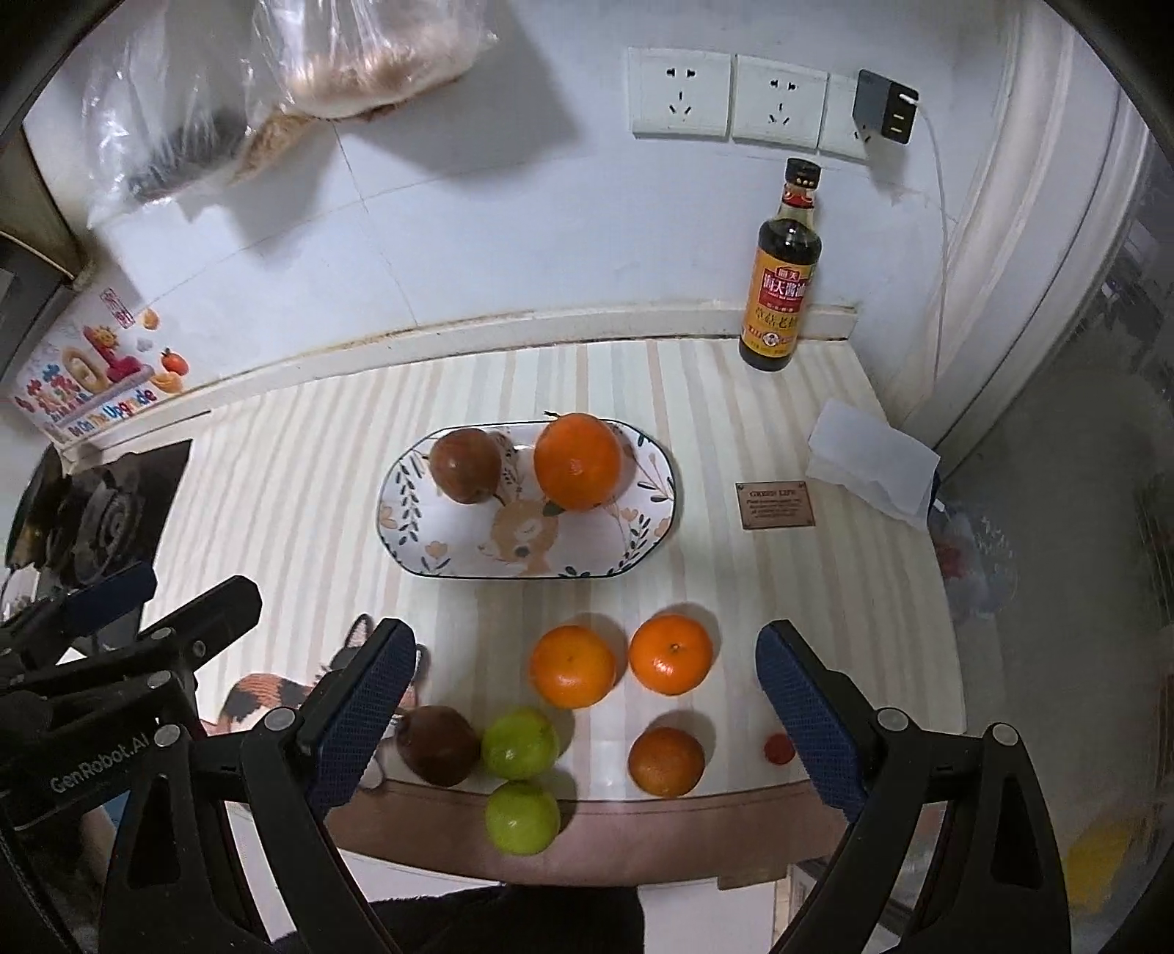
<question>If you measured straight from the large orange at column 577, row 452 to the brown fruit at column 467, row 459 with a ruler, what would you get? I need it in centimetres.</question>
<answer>That's roughly 9.8 centimeters.</answer>
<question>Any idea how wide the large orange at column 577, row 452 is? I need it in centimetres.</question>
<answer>I'd say 7.1 centimeters.</answer>
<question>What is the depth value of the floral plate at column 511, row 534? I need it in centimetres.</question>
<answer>About 40.4 centimeters.</answer>
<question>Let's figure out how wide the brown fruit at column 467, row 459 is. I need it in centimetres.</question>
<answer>6.5 centimeters wide.</answer>
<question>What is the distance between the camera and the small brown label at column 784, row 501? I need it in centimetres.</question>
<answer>40.3 centimeters.</answer>
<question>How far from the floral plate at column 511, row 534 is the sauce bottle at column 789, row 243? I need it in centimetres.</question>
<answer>Just about 37.4 centimeters.</answer>
